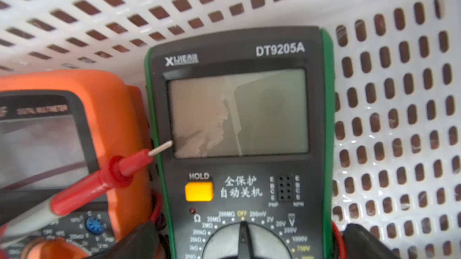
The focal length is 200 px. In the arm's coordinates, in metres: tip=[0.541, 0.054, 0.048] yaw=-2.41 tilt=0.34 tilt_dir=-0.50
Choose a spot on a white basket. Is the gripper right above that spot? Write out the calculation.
White basket: pixel (456, 214)
Where the gripper would land: (248, 231)
Offset right in the picture ≈ 0.119 m
Offset up in the picture ≈ -0.005 m, after correcting for the viewing angle (in raw pixels, the point is above the landing spot)
Picture right, in the arm's axes = (cos(yaw), sin(yaw)) = (cos(-2.41), sin(-2.41)) = (-0.744, -0.668)
Picture up, in the arm's axes = (-sin(yaw), cos(yaw)) = (0.668, -0.744)
Move = offset right × picture right + offset up × picture up = 0.119 × (-0.744, -0.668) + (-0.005) × (0.668, -0.744) = (-0.092, -0.076) m
Target = tip + move = (0.541, 0.054) + (-0.092, -0.076) = (0.449, -0.022) m
Distance to move = √((-0.092)² + (-0.076)²) = 0.119 m
Lined up (within 0.02 m)? 0.119 ≥ 0.02, so no
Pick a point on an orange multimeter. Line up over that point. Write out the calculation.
Orange multimeter: pixel (51, 122)
Where the gripper would land: (248, 231)
Offset right in the picture ≈ -0.080 m
Offset up in the picture ≈ 0.049 m
Picture right, in the arm's axes = (cos(yaw), sin(yaw)) = (cos(-2.41), sin(-2.41)) = (-0.744, -0.668)
Picture up, in the arm's axes = (-sin(yaw), cos(yaw)) = (0.668, -0.744)
Move = offset right × picture right + offset up × picture up = -0.080 × (-0.744, -0.668) + 0.049 × (0.668, -0.744) = (0.092, 0.017) m
Target = tip + move = (0.541, 0.054) + (0.092, 0.017) = (0.633, 0.071) m
Distance to move = √(0.092² + 0.017²) = 0.094 m
Lined up already (within 0.02 m)? 0.094 ≥ 0.02, so no
